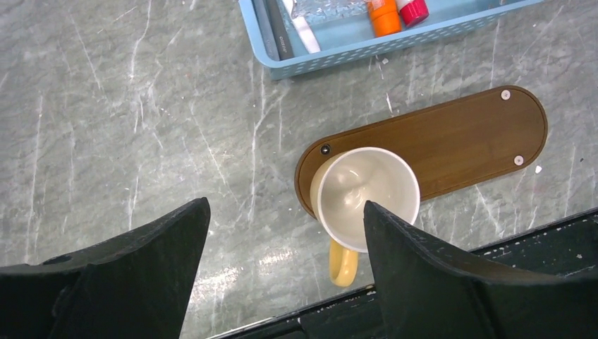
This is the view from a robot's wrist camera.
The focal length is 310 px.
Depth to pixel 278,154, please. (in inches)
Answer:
about 13.9in
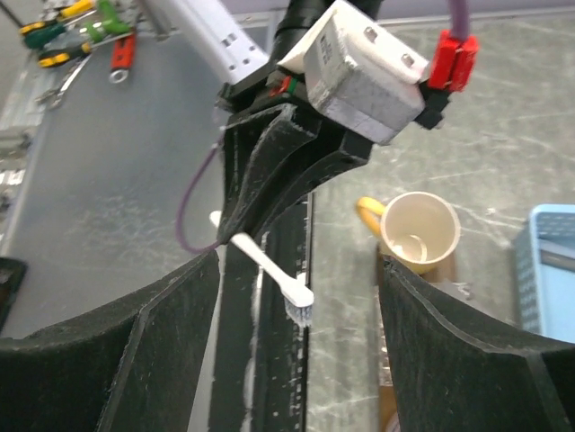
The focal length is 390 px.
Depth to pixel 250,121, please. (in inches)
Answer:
about 9.3in
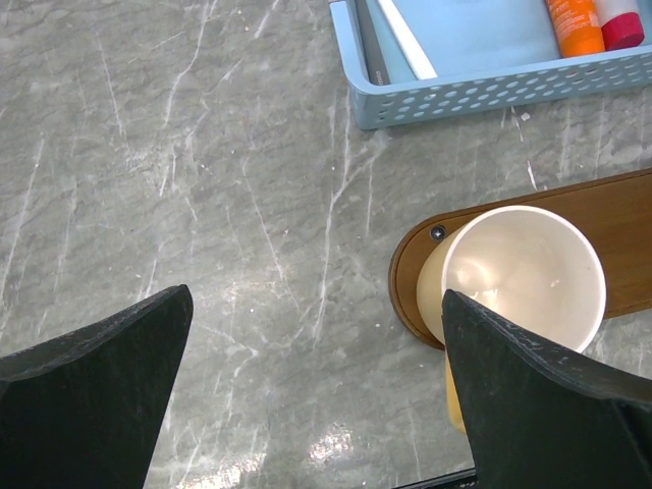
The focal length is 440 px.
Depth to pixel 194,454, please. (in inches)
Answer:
about 12.5in
